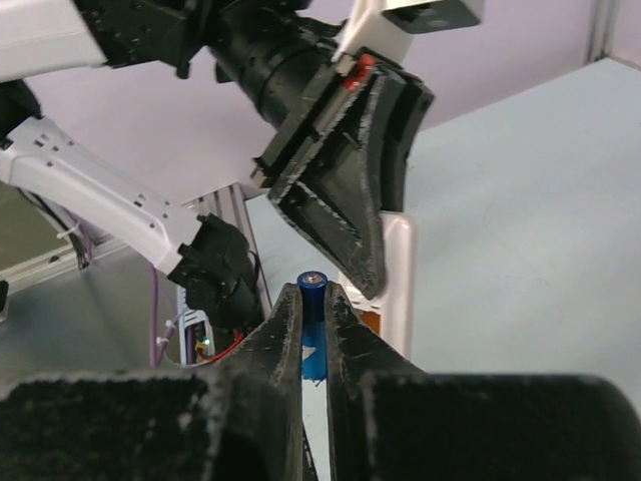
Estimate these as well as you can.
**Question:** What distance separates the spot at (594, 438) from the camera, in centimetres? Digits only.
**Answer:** 3.1

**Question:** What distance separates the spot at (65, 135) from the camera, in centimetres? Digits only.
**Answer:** 42.9

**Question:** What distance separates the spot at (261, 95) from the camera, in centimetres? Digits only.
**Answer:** 26.4

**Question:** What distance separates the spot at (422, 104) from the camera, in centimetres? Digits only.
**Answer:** 26.0

